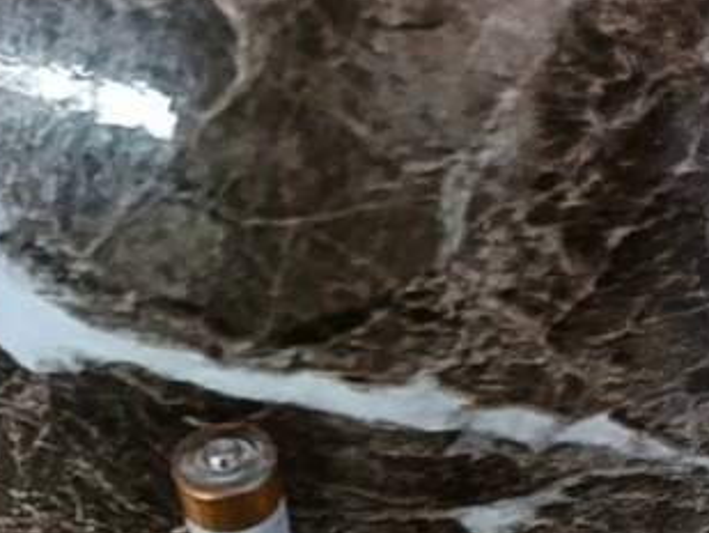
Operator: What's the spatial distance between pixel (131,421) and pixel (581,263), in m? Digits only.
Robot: 0.047
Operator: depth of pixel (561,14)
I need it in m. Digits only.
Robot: 0.055
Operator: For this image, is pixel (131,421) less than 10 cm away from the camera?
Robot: yes
